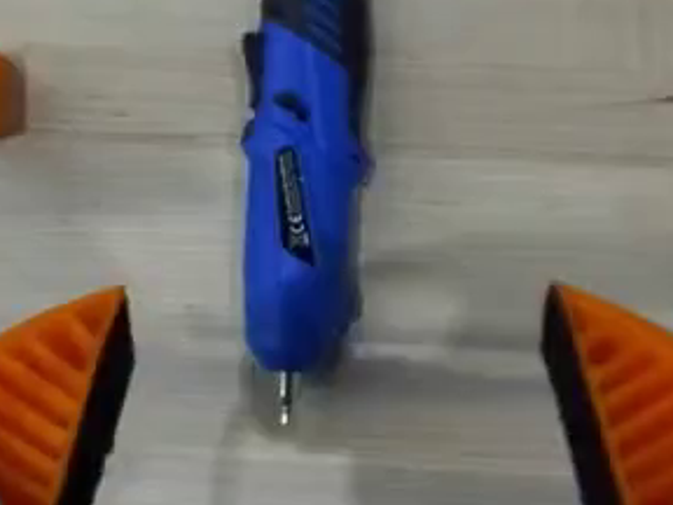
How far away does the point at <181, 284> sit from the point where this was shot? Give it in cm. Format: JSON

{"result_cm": 40.4}

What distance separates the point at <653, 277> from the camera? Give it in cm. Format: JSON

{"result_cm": 39.8}

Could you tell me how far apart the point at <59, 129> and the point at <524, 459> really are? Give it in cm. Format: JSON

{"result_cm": 26.9}

